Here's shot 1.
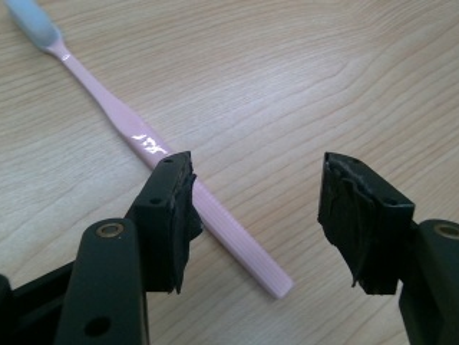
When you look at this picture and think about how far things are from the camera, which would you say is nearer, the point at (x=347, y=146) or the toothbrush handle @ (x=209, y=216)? The toothbrush handle @ (x=209, y=216).
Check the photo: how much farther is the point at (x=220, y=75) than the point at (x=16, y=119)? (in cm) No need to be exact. ~3 cm.
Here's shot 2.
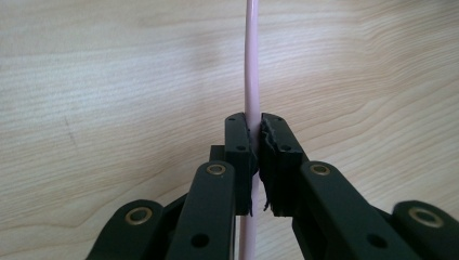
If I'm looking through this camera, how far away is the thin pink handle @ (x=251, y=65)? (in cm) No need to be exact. ~10 cm.
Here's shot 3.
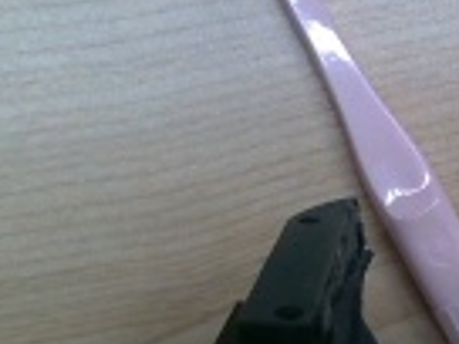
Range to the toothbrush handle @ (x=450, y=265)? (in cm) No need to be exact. ~13 cm.
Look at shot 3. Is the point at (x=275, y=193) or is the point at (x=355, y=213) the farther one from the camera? The point at (x=275, y=193).
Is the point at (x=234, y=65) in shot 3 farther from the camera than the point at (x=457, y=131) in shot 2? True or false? False.
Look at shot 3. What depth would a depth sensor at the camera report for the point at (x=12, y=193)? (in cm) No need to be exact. ~14 cm.
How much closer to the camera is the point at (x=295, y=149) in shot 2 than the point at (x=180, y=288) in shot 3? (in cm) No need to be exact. 6 cm.
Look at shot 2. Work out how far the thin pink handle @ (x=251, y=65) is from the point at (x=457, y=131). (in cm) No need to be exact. ~23 cm.
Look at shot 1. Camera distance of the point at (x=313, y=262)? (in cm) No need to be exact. ~16 cm.
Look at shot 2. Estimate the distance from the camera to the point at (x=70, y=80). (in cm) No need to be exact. ~13 cm.
